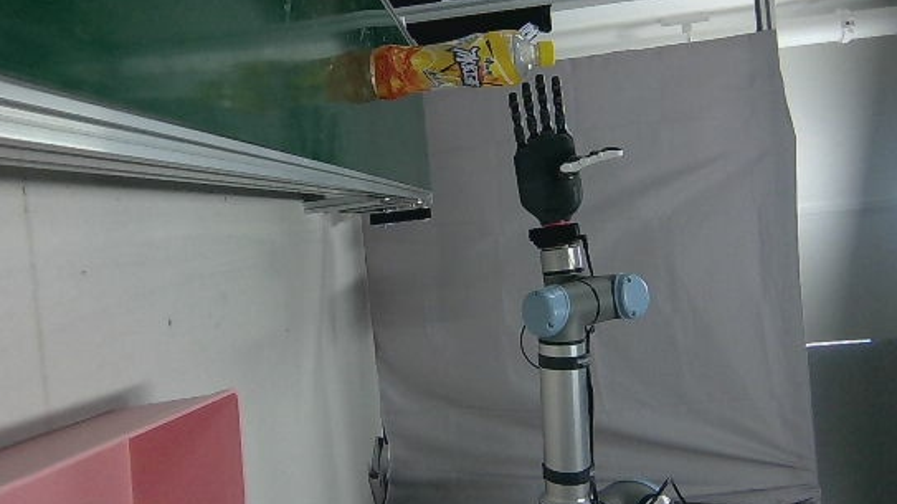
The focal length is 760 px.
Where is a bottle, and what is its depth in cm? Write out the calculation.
Position in the image: (498, 58)
Endpoints: (459, 40), (465, 86)
Size in the image = sqrt((465 - 459)^2 + (86 - 40)^2) = 46 px
Physical size ≈ 5.9 cm
Depth = focal length * physical size / size in the image = 760 * 5.9 / 46 = 97.5 cm
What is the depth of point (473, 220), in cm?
167.5
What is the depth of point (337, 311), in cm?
143.7
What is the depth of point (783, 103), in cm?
161.2
